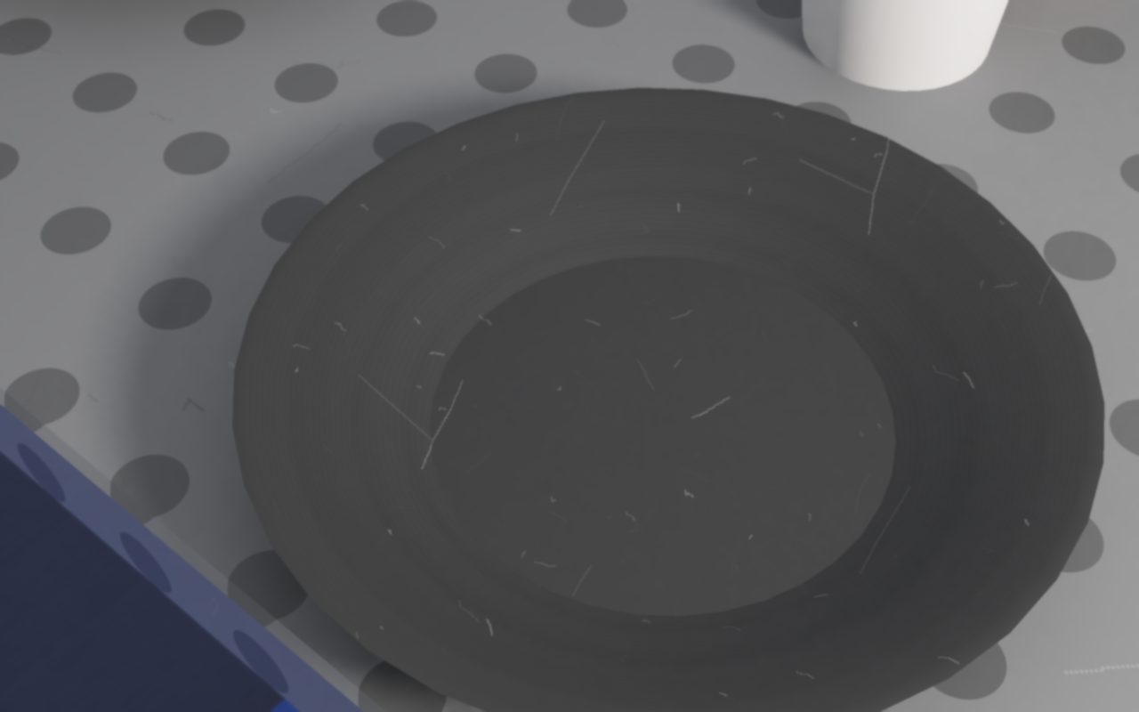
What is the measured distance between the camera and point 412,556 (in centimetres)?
28.9

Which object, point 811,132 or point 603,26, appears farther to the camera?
point 603,26

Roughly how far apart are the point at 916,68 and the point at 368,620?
0.679 feet

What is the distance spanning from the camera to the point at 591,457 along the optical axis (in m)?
0.313

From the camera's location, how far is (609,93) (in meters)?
0.360

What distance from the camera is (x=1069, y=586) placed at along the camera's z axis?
0.296 metres

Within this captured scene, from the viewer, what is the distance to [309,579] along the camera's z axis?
27.2cm

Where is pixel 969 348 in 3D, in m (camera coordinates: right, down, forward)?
(0.081, -0.002, 0.320)

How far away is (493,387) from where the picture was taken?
1.068 feet

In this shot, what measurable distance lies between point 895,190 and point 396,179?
0.109m

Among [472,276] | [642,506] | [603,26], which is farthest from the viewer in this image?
[603,26]

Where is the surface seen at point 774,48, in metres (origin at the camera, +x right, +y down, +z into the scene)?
(0.053, -0.080, 0.408)

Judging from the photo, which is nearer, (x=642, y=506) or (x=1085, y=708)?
(x=1085, y=708)

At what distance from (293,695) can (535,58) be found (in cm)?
17.9

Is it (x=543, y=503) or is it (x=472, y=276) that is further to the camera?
(x=472, y=276)

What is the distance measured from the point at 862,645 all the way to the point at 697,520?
4.5 cm

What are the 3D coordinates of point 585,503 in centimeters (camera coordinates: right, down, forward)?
(0.3, 2.9, 30.5)

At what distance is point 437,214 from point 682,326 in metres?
0.059

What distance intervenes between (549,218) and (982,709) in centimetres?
14.2

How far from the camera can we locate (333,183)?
0.374m

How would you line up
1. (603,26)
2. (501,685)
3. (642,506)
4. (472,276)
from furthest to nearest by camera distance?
(603,26) → (472,276) → (642,506) → (501,685)

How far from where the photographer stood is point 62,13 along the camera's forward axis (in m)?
0.421

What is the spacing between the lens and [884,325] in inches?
13.08
